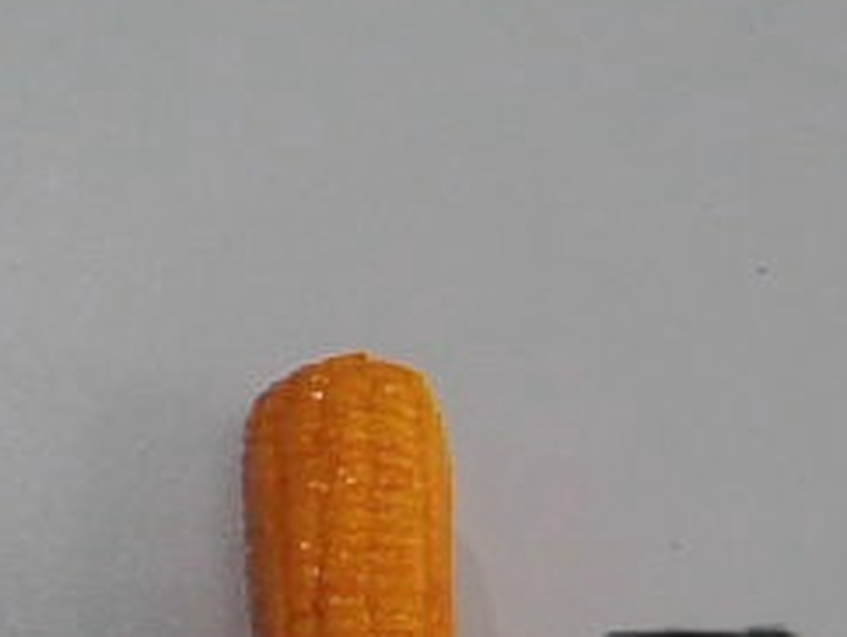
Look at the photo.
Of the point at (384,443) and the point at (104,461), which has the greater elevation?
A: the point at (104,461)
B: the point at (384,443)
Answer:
B
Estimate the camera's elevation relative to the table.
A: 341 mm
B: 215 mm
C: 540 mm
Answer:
A
